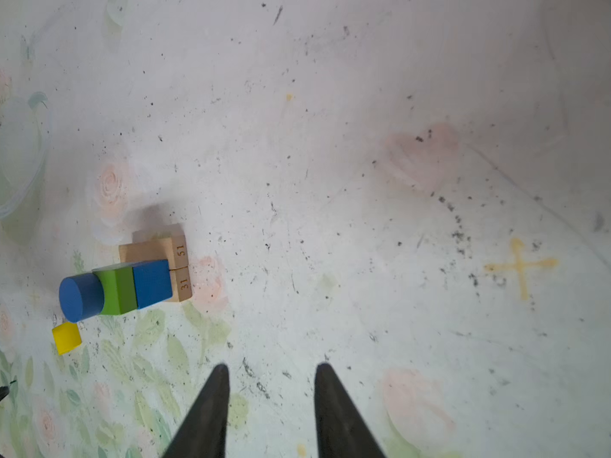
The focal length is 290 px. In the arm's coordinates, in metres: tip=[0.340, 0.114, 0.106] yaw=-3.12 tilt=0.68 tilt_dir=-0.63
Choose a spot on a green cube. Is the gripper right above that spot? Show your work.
Green cube: at (114, 276)
Where the gripper would land: (353, 294)
Gap right in the image: about -0.147 m
Gap up in the image: about 0.002 m
Image right, in the arm's axes = (cos(yaw), sin(yaw)) = (cos(-3.12), sin(-3.12)) = (-1.000, -0.022)
Image up, in the arm's axes = (-sin(yaw), cos(yaw)) = (0.022, -1.000)
Move = gap right * image right + gap up * image up = -0.147 * (-1.000, -0.022) + 0.002 * (0.022, -1.000) = (0.147, 0.001) m
New position = tip + move = (0.340, 0.114) + (0.147, 0.001) = (0.487, 0.115) m
Distance to move = sqrt(0.147^2 + 0.001^2) = 0.147 m
Lined up (within 0.02 m)? 0.147 >= 0.02, so no
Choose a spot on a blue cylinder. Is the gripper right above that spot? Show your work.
Blue cylinder: at (80, 289)
Where the gripper would land: (353, 294)
Gap right in the image: about -0.162 m
Gap up in the image: about -0.005 m
Image right, in the arm's axes = (cos(yaw), sin(yaw)) = (cos(-3.12), sin(-3.12)) = (-1.000, -0.022)
Image up, in the arm's axes = (-sin(yaw), cos(yaw)) = (0.022, -1.000)
Move = gap right * image right + gap up * image up = -0.162 * (-1.000, -0.022) + (-0.005) * (0.022, -1.000) = (0.162, 0.009) m
New position = tip + move = (0.340, 0.114) + (0.162, 0.009) = (0.502, 0.123) m
Distance to move = sqrt(0.162^2 + 0.009^2) = 0.162 m
Lined up (within 0.02 m)? 0.162 >= 0.02, so no
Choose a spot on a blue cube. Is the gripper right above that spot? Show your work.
Blue cube: at (152, 274)
Where the gripper would land: (353, 294)
Gap right in the image: about -0.145 m
Gap up in the image: about -0.003 m
Image right, in the arm's axes = (cos(yaw), sin(yaw)) = (cos(-3.12), sin(-3.12)) = (-1.000, -0.022)
Image up, in the arm's axes = (-sin(yaw), cos(yaw)) = (0.022, -1.000)
Move = gap right * image right + gap up * image up = -0.145 * (-1.000, -0.022) + (-0.003) * (0.022, -1.000) = (0.145, 0.006) m
New position = tip + move = (0.340, 0.114) + (0.145, 0.006) = (0.485, 0.120) m
Distance to move = sqrt(0.145^2 + 0.006^2) = 0.145 m
Lined up (within 0.02 m)? 0.145 >= 0.02, so no
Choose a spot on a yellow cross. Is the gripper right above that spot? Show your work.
Yellow cross: at (518, 246)
Where the gripper would land: (353, 294)
Gap right in the image: about 0.076 m
Gap up in the image: about 0.034 m
Image right, in the arm's axes = (cos(yaw), sin(yaw)) = (cos(-3.12), sin(-3.12)) = (-1.000, -0.022)
Image up, in the arm's axes = (-sin(yaw), cos(yaw)) = (0.022, -1.000)
Move = gap right * image right + gap up * image up = 0.076 * (-1.000, -0.022) + 0.034 * (0.022, -1.000) = (-0.075, -0.036) m
New position = tip + move = (0.340, 0.114) + (-0.075, -0.036) = (0.265, 0.078) m
Distance to move = sqrt((-0.075)^2 + (-0.036)^2) = 0.083 m
Lined up (within 0.02 m)? 0.083 >= 0.02, so no
